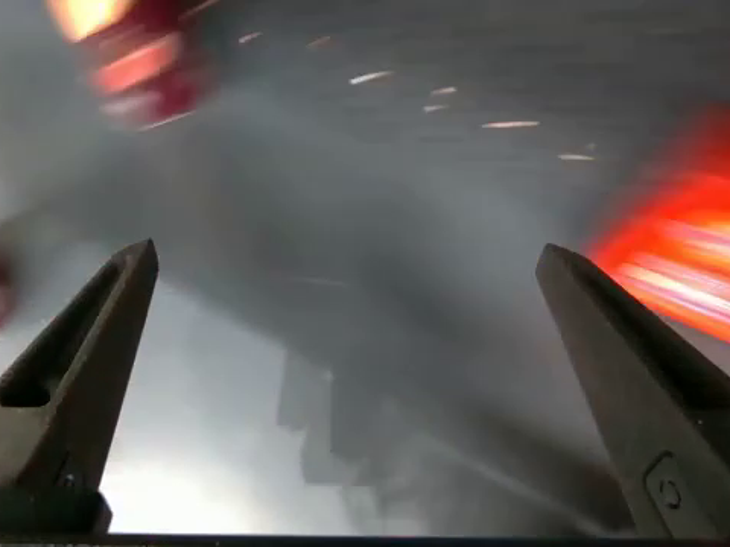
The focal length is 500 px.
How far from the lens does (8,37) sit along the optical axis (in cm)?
36.6

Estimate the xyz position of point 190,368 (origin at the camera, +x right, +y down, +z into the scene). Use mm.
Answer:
(-98, 53, 270)

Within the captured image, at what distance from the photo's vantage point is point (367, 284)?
30.2 cm

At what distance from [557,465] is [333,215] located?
0.190 metres

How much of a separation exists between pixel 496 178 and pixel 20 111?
0.335 metres

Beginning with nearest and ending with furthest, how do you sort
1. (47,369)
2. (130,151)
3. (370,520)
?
(47,369) → (370,520) → (130,151)

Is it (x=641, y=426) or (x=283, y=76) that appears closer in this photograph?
(x=641, y=426)

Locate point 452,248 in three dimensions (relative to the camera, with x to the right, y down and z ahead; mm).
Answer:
(53, -16, 317)

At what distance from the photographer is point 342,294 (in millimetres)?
298

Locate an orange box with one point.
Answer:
(712, 274)

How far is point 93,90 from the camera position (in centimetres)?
34.4

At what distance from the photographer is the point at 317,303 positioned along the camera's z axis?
29.4 cm

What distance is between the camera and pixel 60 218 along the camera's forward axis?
0.973 ft

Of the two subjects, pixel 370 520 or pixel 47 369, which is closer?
pixel 47 369

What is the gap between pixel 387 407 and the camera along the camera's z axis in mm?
270

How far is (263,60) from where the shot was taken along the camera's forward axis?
14.17 inches

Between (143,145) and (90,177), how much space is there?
42 mm

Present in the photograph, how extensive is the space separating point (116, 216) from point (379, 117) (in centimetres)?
18.9
